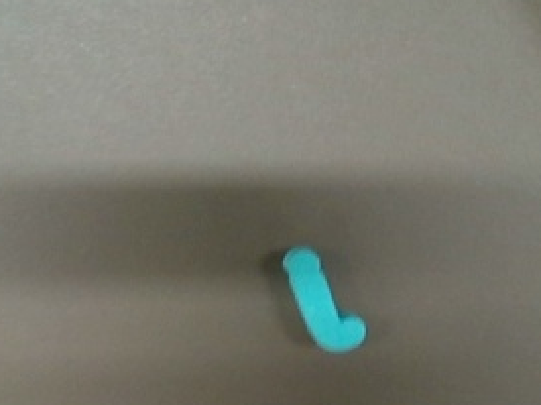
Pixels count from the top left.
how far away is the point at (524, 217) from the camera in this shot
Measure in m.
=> Looks like 0.236m.
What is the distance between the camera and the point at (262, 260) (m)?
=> 0.225m.
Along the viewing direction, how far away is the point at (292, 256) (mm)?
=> 220mm.
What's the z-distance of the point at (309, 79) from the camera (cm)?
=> 22.0cm, roughly.
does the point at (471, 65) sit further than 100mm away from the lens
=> Yep.
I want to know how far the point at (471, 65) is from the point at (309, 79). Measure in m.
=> 0.047m
